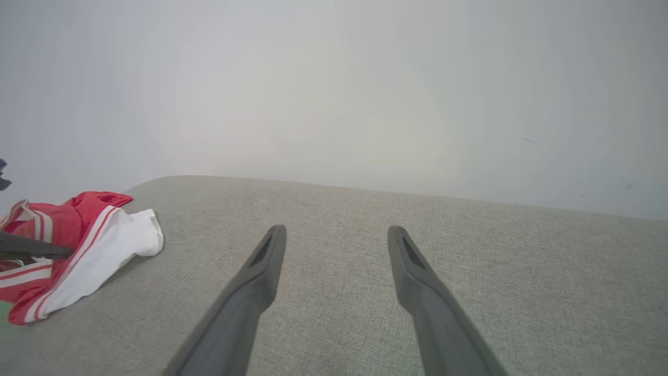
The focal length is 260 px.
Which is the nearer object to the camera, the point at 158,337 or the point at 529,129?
the point at 158,337

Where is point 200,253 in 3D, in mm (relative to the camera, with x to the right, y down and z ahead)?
(-142, 70, 277)

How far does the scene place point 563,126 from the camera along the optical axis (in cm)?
32.8

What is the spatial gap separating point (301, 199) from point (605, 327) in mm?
297

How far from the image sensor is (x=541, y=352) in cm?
15.5

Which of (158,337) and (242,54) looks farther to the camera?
(242,54)

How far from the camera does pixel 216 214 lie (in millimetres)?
338

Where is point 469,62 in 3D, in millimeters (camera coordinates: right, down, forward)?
(180, -163, 331)

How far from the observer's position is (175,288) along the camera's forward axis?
0.24 m

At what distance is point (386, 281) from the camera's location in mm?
214

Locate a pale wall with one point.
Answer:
[334, 79]

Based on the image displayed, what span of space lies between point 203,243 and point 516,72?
1.421 feet

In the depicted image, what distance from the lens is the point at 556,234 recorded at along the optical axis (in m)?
0.23

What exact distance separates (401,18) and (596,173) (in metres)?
0.34

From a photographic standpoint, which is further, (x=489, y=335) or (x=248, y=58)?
(x=248, y=58)

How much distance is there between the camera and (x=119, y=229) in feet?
1.11

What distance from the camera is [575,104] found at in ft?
1.02

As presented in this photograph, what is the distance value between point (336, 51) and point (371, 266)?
311 mm
